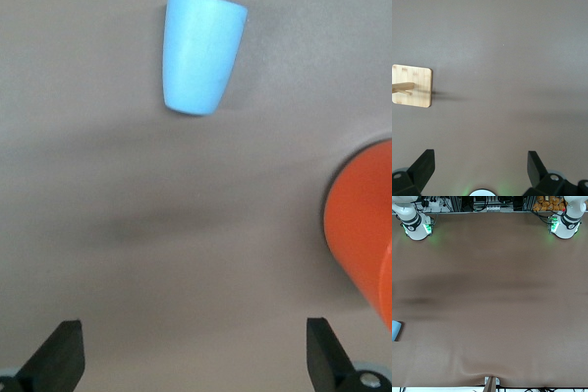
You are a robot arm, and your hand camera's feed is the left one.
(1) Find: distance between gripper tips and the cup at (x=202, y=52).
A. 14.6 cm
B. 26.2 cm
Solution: B. 26.2 cm
